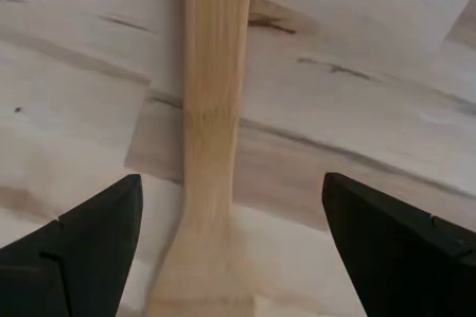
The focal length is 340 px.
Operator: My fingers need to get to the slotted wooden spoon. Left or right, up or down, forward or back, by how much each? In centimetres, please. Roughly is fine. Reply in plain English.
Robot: About 1 cm to the left, 9 cm down and 4 cm forward.
